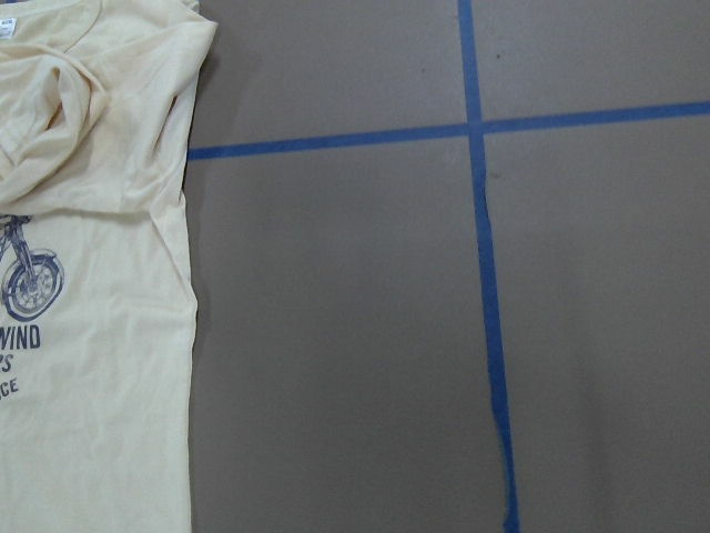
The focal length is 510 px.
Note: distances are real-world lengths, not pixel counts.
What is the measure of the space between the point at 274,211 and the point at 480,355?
172 mm

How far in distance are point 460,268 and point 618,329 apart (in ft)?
0.330

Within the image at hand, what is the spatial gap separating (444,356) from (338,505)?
0.110 meters

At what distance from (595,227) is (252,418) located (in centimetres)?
25.2

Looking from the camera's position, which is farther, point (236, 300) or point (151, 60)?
point (151, 60)

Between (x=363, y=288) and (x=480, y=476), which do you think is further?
(x=363, y=288)

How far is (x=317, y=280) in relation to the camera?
1.140 ft

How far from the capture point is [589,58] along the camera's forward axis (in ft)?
1.182

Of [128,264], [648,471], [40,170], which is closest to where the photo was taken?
[648,471]

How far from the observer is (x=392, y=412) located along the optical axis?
12.52 inches

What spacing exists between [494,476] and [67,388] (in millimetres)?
287

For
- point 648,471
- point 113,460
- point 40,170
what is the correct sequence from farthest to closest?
point 40,170 → point 113,460 → point 648,471

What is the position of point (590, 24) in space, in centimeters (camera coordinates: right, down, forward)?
(16.8, -17.2, 36.7)

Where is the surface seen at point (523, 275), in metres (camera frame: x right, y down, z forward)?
(0.106, 0.007, 0.328)

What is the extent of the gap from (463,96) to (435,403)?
21.4 cm

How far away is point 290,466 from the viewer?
31.8 cm

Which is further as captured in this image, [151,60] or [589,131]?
[151,60]

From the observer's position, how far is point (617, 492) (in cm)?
28.8

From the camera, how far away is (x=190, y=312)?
353 millimetres

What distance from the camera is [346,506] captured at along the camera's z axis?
30.8cm

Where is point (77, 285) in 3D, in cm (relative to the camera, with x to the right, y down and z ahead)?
(-20.2, 1.5, 37.2)

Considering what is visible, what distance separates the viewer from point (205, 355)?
345 mm

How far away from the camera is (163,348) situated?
0.350 metres
